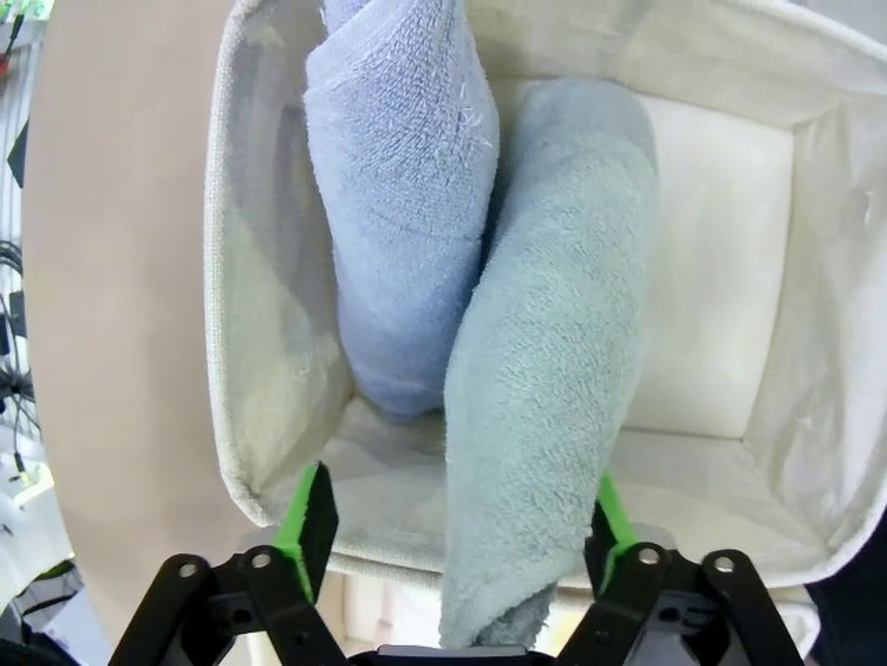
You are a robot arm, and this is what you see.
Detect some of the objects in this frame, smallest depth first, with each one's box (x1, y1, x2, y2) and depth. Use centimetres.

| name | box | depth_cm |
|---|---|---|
| blue rolled towel | [441, 80, 657, 648] | 13.0 |
| blue rolled towel | [304, 0, 499, 420] | 13.7 |
| white fabric basket | [205, 0, 887, 588] | 27.0 |

